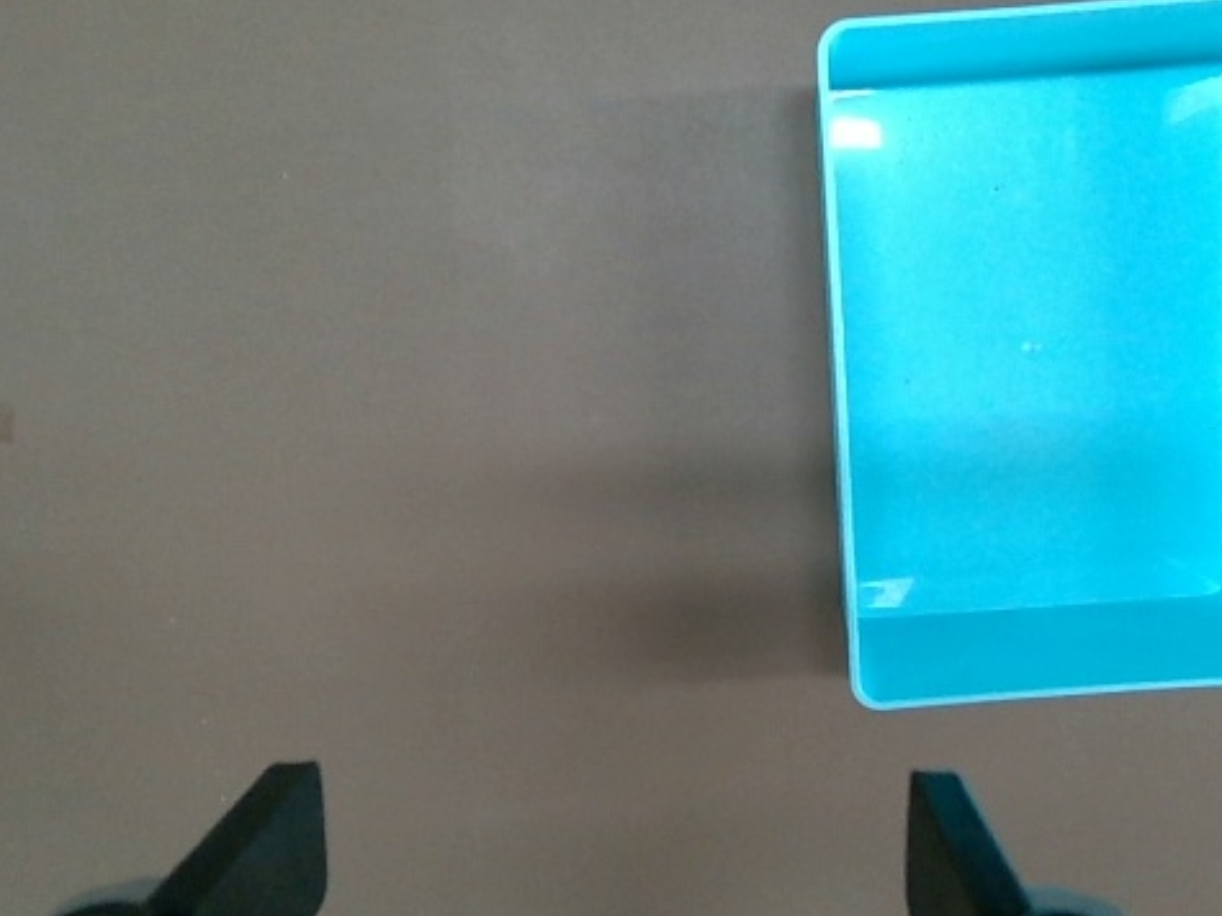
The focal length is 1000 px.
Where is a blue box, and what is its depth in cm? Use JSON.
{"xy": [1099, 199], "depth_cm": 54.3}
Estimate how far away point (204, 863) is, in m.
0.12
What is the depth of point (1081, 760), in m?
0.59
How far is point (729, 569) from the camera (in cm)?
57.8
